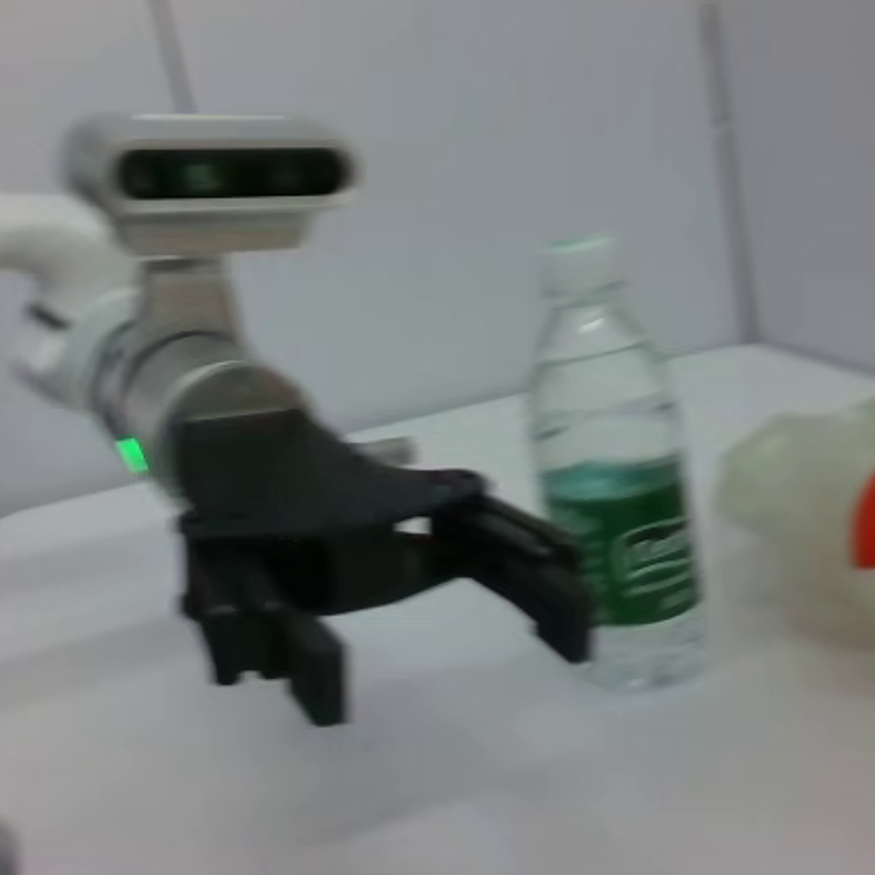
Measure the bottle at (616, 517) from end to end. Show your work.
Actual size ≈ 17.7 cm
Edges: (582, 240), (638, 688)
Size in the image = √((638 - 582)² + (688 - 240)²) = 451 px
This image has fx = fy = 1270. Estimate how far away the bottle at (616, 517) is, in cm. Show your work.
Depth = focal length × actual size / size in the image = 1270 × 17.7 / 451 = 49.8 cm
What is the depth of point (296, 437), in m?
0.416
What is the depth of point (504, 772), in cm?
46.1
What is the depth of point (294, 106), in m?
0.897
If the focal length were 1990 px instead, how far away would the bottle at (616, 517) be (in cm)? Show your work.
Depth = focal length × actual size / size in the image = 1990 × 17.7 / 451 = 78.1 cm
